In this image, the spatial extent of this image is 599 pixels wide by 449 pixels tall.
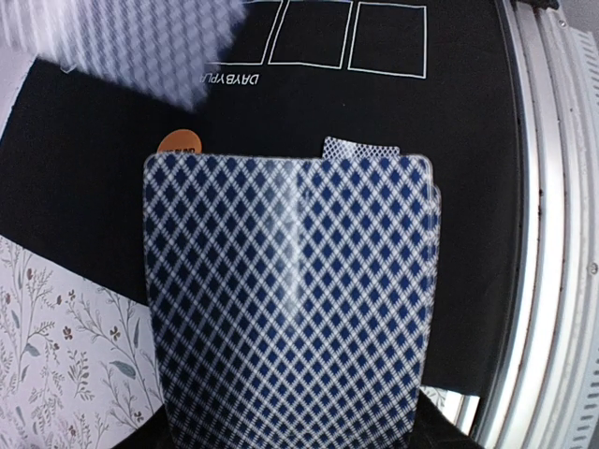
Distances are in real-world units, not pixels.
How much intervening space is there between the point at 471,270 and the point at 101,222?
1.107 feet

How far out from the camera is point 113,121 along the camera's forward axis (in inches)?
12.09

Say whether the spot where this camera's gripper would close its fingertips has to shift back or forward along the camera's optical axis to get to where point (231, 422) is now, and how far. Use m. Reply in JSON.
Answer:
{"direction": "back", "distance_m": 0.035}

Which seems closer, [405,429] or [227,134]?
[405,429]

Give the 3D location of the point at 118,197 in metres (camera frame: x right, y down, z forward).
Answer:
(-0.180, -0.023, 0.286)

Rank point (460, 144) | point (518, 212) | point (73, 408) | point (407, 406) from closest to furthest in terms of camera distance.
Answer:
point (407, 406) < point (518, 212) < point (460, 144) < point (73, 408)

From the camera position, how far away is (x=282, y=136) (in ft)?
0.867

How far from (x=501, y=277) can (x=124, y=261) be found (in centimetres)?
31.9

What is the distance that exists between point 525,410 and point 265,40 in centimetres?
42.1

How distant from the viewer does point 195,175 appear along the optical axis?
0.057 m

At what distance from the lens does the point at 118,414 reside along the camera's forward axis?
9.86 inches

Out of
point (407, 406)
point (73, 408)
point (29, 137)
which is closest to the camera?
point (407, 406)

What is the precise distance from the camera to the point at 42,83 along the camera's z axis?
1.191ft

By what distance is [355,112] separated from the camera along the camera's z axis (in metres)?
0.256

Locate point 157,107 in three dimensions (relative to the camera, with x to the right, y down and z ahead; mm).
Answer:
(-145, -118, 297)

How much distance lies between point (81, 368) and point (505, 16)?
60.1 cm

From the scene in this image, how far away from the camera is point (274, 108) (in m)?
0.270

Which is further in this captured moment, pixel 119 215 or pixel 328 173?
pixel 119 215

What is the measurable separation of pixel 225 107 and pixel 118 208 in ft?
0.476

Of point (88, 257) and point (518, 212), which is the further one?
point (88, 257)

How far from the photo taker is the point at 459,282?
0.677 ft

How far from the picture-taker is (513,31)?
243mm

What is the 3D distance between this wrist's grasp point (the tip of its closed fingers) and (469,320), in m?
0.158

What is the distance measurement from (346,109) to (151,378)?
0.981 ft

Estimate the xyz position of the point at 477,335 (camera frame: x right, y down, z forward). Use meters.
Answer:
(0.126, 0.080, 0.189)

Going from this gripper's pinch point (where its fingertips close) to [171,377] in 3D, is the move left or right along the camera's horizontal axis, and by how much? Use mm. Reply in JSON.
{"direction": "left", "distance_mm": 26}

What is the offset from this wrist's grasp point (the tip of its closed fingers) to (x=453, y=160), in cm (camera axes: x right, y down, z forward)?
(12.3, -9.9, 13.5)
